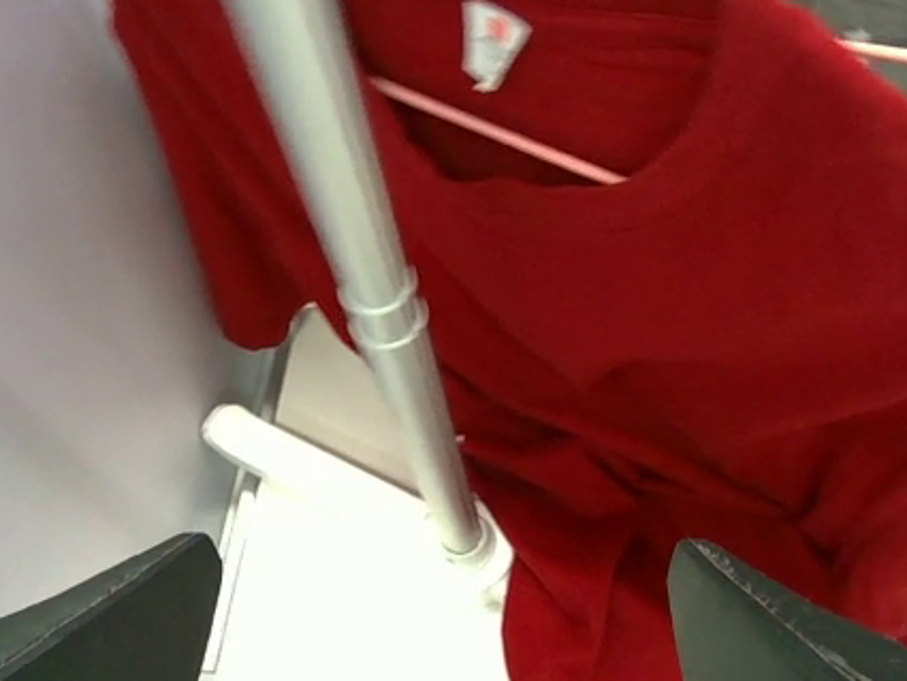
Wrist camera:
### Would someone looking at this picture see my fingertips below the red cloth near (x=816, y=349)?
yes

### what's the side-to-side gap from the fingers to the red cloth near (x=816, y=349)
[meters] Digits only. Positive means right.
0.13

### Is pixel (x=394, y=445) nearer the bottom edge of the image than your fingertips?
no

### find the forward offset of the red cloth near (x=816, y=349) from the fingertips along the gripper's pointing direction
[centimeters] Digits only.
14

